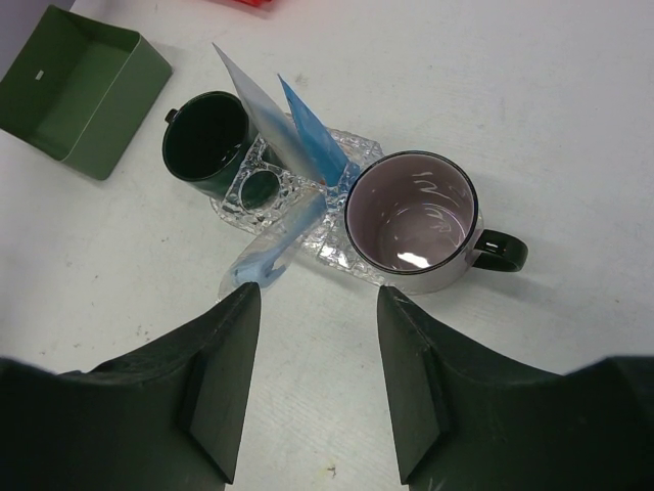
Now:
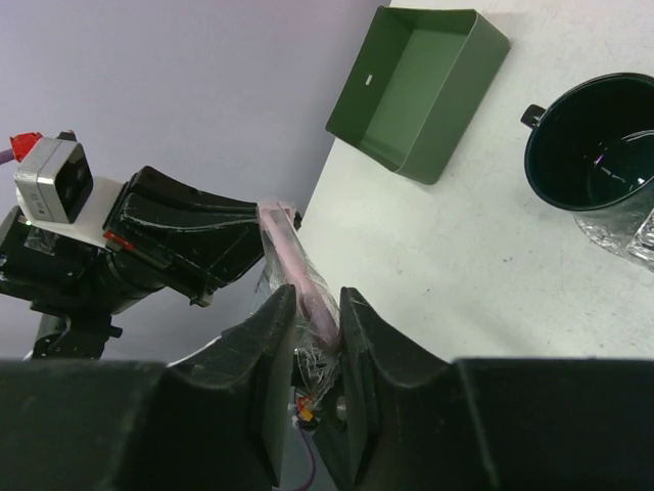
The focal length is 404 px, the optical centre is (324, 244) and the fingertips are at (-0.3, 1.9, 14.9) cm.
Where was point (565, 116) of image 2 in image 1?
[192, 118]
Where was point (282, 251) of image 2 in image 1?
out of view
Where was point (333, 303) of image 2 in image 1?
out of view
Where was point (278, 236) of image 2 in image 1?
out of view
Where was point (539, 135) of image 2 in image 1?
[172, 129]
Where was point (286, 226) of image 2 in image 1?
out of view
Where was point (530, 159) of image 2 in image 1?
[166, 146]
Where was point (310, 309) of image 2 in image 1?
out of view
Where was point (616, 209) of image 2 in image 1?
[216, 181]
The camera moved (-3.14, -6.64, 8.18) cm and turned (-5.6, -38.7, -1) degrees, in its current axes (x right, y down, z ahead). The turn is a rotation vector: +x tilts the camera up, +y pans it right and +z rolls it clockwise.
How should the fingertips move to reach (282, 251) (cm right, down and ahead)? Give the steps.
In image 1: out of view, so can't triangulate
Estimated depth ~ 19.9 cm
Right of the camera = (x - centre x) * depth / focal length = (282 - 324) * 19.9 / 404 = -2.1 cm
Down from the camera = (y - centre y) * depth / focal length = (251 - 244) * 19.9 / 404 = 0.3 cm
From the fingertips = (right, down, depth) - fingertips = (-2.1, 0.3, 19.9) - (-0.3, 1.9, 14.9) = (-1.8, -1.6, 5.0) cm
Between the fingers? no
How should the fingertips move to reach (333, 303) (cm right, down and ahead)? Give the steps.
In image 1: out of view, so can't triangulate
Estimated depth ~ 16.9 cm
Right of the camera = (x - centre x) * depth / focal length = (333 - 324) * 16.9 / 404 = 0.4 cm
Down from the camera = (y - centre y) * depth / focal length = (303 - 244) * 16.9 / 404 = 2.5 cm
From the fingertips = (right, down, depth) - fingertips = (0.4, 2.5, 16.9) - (-0.3, 1.9, 14.9) = (0.7, 0.6, 2.0) cm
Between the fingers? no
